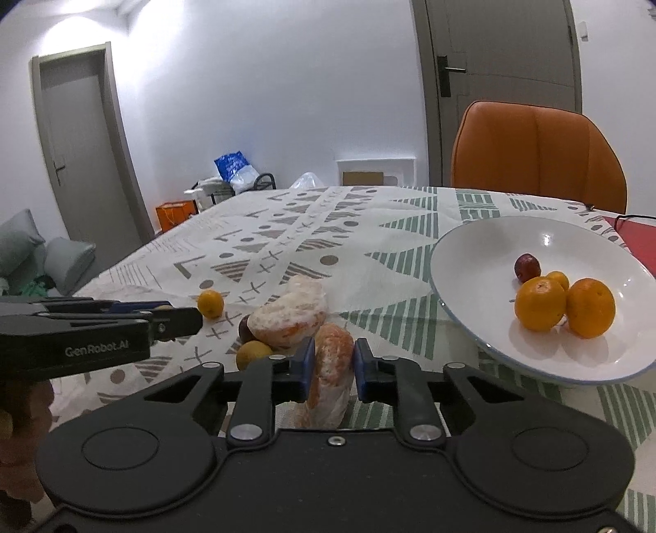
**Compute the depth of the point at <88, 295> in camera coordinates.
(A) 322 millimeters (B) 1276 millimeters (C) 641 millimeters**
(A)

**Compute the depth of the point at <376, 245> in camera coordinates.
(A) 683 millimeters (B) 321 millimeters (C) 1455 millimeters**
(B)

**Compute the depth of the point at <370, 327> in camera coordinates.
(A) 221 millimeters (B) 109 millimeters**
(A)

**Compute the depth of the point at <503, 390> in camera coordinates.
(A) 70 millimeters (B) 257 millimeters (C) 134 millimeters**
(A)

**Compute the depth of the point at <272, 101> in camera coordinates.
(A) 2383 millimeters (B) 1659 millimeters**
(B)

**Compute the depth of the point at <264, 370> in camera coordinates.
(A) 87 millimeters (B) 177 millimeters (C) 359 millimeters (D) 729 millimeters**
(A)

